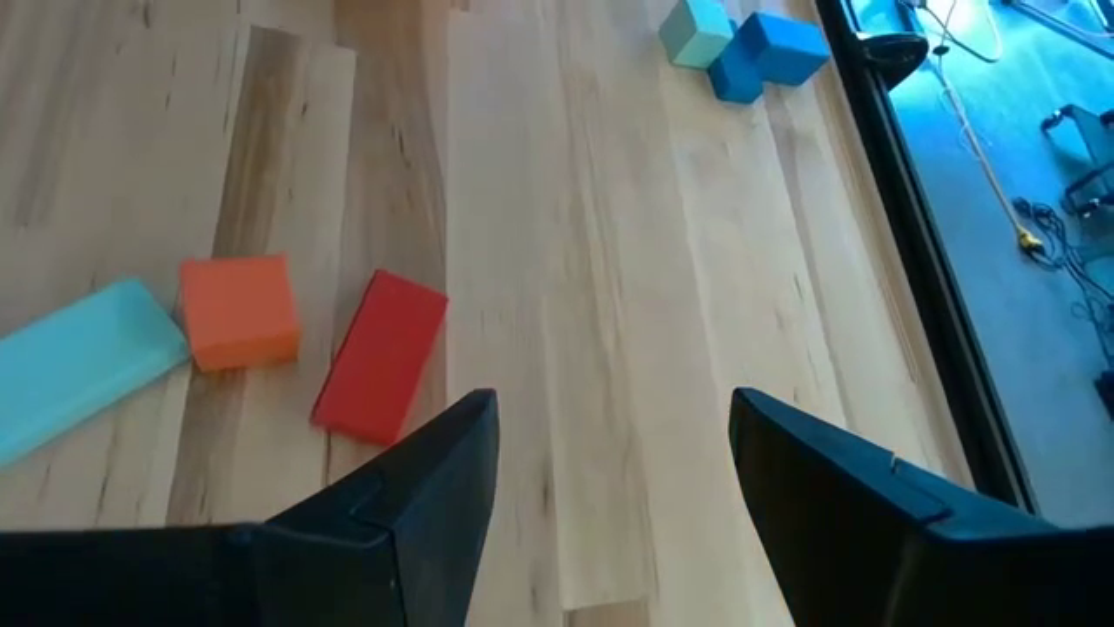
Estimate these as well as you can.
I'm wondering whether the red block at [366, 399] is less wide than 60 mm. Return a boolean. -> true
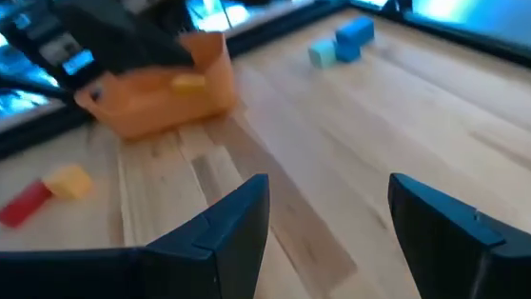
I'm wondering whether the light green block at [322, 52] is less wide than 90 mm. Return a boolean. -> true
